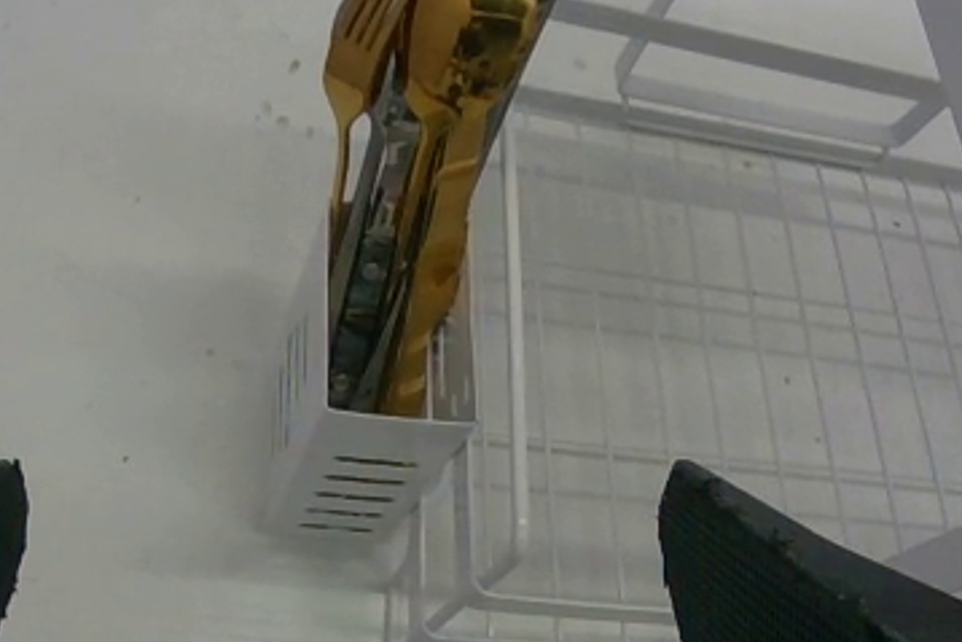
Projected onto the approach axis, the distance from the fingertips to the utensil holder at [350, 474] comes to 12.8cm.
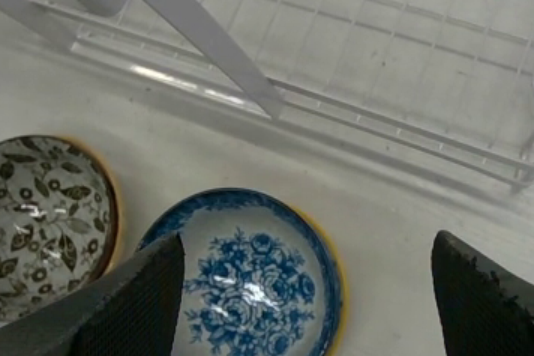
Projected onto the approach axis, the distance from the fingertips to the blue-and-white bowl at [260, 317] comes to 7.3cm.
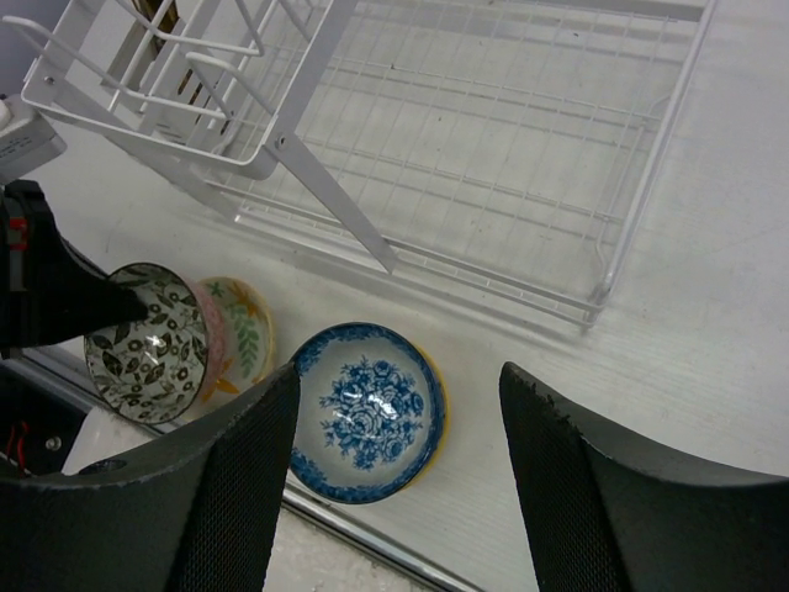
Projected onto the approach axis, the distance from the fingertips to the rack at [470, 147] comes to 31.0cm.
